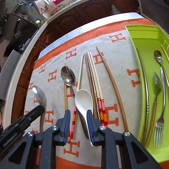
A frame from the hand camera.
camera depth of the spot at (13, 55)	15.0 inches
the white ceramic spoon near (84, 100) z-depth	6.9 inches
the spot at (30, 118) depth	4.7 inches
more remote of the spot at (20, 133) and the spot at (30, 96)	the spot at (30, 96)
